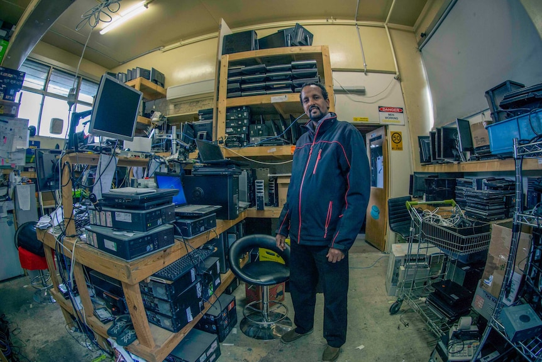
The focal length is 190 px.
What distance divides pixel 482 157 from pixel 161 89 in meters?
4.68

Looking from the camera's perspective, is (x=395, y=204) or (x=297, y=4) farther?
(x=297, y=4)

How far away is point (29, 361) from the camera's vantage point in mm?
1188

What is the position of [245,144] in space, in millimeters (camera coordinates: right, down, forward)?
(-291, -416, 2203)

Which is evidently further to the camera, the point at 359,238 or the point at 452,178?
the point at 359,238

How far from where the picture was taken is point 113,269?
0.86 m

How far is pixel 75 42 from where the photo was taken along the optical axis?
153 inches

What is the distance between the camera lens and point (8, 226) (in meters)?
2.17

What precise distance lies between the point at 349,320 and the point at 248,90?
7.99ft

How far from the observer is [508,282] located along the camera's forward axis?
2.96 feet

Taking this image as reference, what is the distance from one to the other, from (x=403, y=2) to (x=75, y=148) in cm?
425

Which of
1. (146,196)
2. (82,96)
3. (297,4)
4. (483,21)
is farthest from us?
(82,96)

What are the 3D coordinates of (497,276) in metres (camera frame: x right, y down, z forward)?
(1.37, 0.58, 1.17)

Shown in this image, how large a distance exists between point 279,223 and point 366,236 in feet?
8.54

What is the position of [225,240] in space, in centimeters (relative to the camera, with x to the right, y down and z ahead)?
(-42, 54, 178)

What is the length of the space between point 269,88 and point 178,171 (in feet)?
4.44

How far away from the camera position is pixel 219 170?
1.54 metres

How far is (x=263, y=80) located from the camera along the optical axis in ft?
7.30

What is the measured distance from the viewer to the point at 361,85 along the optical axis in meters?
2.92

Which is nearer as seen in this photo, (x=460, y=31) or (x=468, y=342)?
(x=468, y=342)

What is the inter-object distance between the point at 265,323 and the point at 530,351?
127 cm

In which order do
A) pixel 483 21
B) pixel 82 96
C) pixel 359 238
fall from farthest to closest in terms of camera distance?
pixel 82 96 → pixel 359 238 → pixel 483 21

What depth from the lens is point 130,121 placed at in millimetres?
1371
